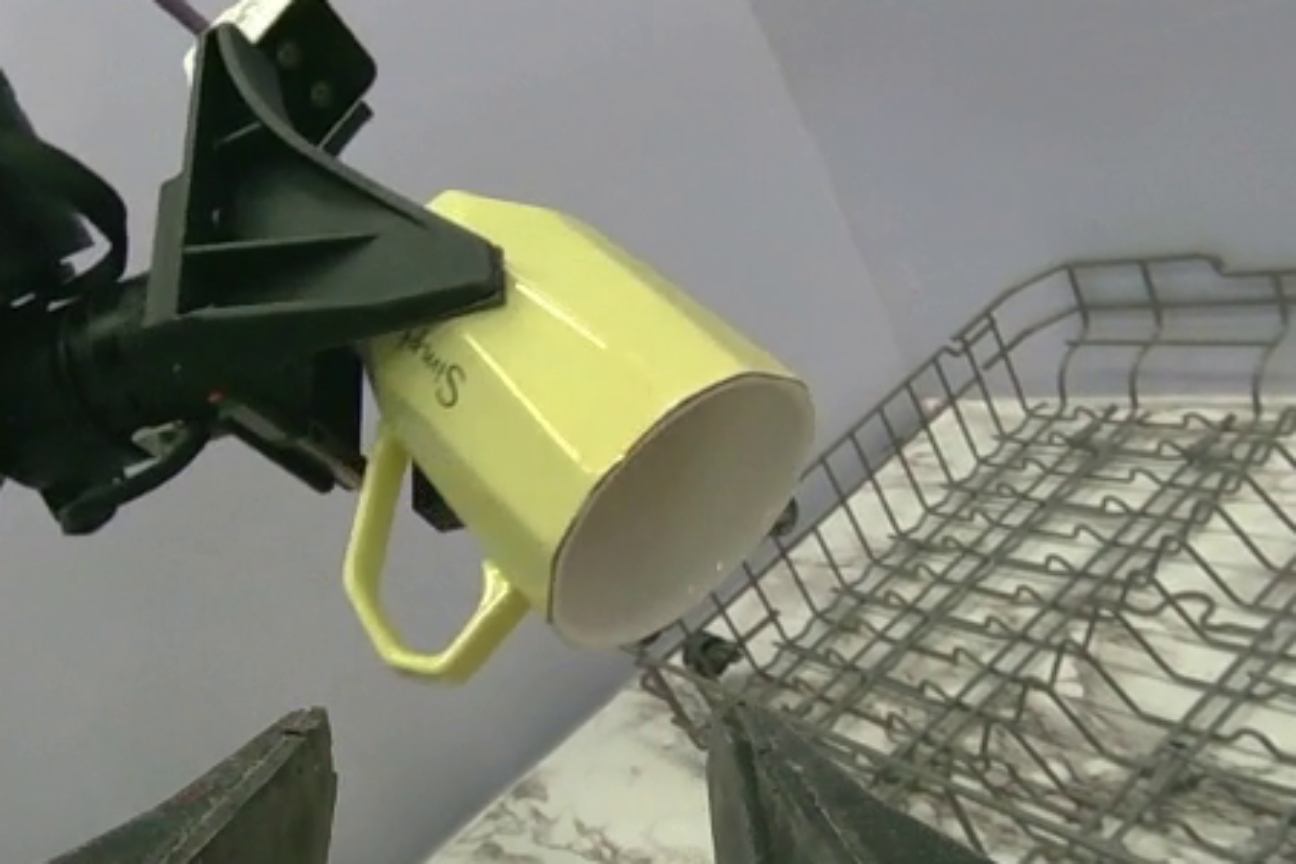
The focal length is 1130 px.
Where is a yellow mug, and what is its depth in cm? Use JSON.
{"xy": [614, 444], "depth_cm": 23.4}
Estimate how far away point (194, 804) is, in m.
0.110
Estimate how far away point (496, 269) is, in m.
0.258
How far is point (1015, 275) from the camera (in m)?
0.825
